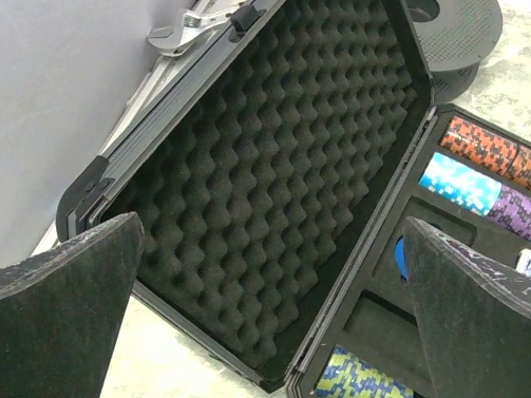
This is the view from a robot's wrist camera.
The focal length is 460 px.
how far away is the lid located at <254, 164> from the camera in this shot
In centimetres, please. Around 33.1 centimeters.
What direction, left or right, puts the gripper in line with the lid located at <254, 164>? Left.
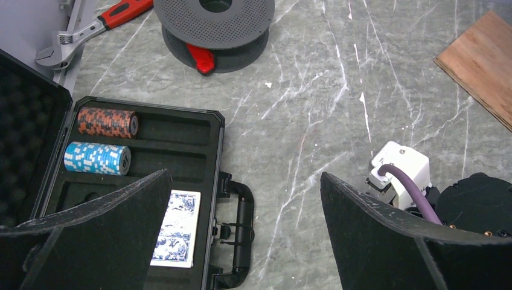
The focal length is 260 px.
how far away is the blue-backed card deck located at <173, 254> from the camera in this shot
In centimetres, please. Around 31.0 centimeters.
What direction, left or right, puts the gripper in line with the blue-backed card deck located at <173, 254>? Left.
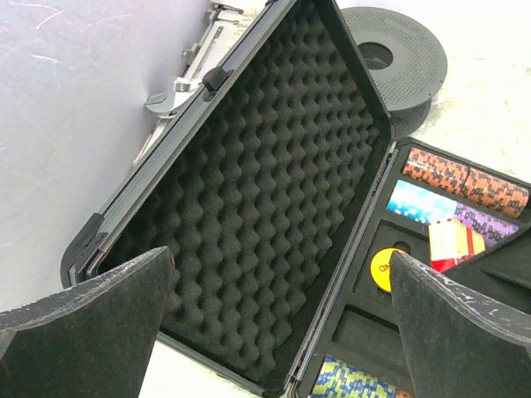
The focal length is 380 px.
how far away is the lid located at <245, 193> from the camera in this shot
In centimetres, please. Around 31.9 centimeters.
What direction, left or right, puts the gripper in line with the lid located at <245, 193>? Left.
